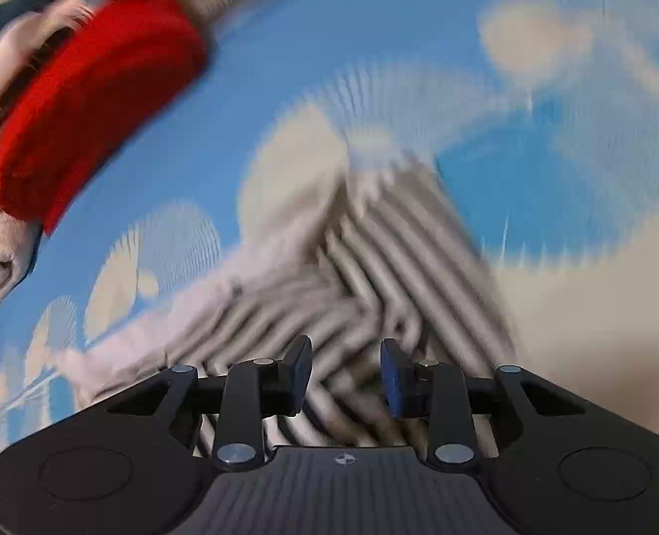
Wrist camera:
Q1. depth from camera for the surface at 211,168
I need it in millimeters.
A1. 441 mm.

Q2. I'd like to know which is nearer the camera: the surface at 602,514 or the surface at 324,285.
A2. The surface at 602,514 is closer.

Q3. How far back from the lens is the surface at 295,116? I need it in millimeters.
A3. Maybe 402 mm.

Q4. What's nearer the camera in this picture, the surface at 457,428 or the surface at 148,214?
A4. The nearer one is the surface at 457,428.

